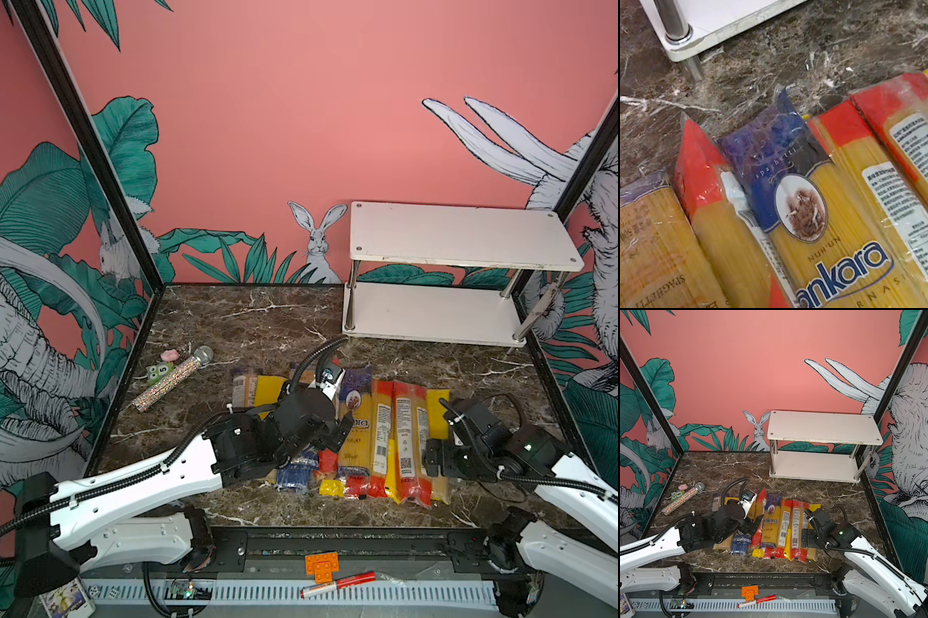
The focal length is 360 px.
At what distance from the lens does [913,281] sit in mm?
255

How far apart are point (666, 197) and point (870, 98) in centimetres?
21.3

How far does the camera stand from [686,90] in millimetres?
433

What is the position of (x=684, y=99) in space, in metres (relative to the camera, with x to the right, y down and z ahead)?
(-0.108, -0.061, 0.426)

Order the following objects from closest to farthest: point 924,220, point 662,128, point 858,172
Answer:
point 924,220 < point 858,172 < point 662,128

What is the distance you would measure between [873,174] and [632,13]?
1.321 ft

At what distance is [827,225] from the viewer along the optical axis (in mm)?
271

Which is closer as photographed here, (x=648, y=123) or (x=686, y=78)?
(x=648, y=123)

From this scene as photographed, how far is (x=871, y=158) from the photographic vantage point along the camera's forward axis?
315 millimetres

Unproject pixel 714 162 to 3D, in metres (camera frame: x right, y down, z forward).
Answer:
(-0.053, 0.007, 0.316)

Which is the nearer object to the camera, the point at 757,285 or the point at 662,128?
the point at 757,285

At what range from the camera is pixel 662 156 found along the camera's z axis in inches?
15.42

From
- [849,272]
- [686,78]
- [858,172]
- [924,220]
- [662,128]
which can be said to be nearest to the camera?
[849,272]

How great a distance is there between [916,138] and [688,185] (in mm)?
206

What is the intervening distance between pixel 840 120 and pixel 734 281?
0.538 ft

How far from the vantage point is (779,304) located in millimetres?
253

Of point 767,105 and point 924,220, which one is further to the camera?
point 767,105

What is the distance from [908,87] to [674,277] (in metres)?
0.268

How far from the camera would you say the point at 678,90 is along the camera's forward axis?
1.422 ft

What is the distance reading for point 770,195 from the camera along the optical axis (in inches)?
11.67

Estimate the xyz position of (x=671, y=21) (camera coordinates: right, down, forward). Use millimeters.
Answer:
(-104, -125, 361)

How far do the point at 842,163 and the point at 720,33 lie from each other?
191 millimetres

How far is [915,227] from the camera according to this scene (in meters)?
0.279
